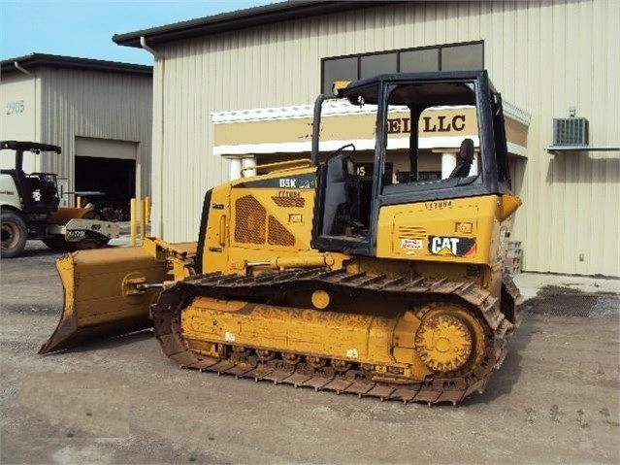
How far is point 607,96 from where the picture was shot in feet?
43.7

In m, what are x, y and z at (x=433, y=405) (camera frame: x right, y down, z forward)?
(1.01, 1.42, 5.44)

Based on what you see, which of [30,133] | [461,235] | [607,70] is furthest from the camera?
[30,133]

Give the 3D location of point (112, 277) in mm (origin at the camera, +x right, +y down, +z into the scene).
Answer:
(-2151, 485, 7215)

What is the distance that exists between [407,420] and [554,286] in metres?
8.19

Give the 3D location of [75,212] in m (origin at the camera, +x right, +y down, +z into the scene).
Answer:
(-6.54, -0.57, 18.48)

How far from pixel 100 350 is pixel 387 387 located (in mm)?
3287

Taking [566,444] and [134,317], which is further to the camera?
[134,317]

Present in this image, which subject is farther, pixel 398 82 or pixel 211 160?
pixel 211 160

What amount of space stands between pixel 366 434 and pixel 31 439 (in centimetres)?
236

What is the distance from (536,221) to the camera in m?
14.1

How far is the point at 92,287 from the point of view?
700 centimetres

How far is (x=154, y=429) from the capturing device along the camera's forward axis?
15.9 feet

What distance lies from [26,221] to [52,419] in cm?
1363

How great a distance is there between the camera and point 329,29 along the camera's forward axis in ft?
54.4

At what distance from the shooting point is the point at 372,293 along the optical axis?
5805mm

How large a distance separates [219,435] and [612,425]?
3003mm

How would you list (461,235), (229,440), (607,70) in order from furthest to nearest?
(607,70) > (461,235) > (229,440)

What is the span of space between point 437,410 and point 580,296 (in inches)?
280

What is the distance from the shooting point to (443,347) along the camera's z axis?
17.7 feet

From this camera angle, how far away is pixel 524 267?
561 inches

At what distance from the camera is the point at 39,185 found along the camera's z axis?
17672mm

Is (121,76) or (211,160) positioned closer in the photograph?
(211,160)
